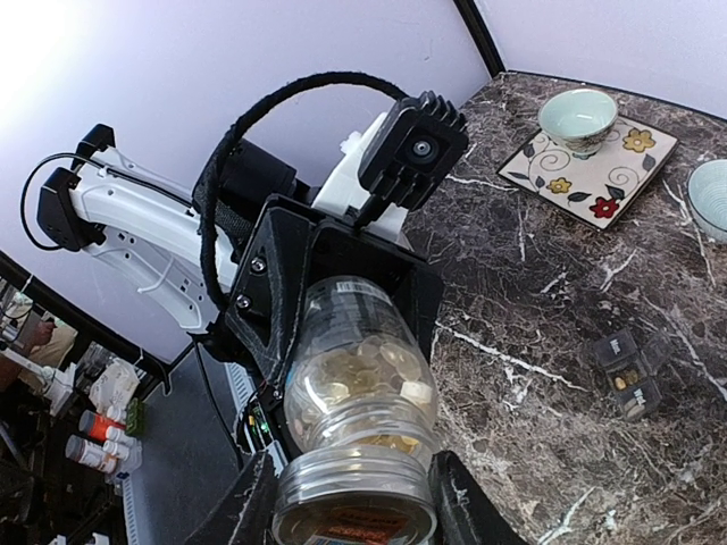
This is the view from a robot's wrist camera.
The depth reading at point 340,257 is 7.5 inches.
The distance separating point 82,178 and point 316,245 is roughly 10.2 inches.
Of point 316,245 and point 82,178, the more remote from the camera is point 82,178.
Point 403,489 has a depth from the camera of 2.9 inches.
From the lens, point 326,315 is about 5.6 inches away.
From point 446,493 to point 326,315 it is 3.2 inches.
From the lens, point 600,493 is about 10.3 inches away.
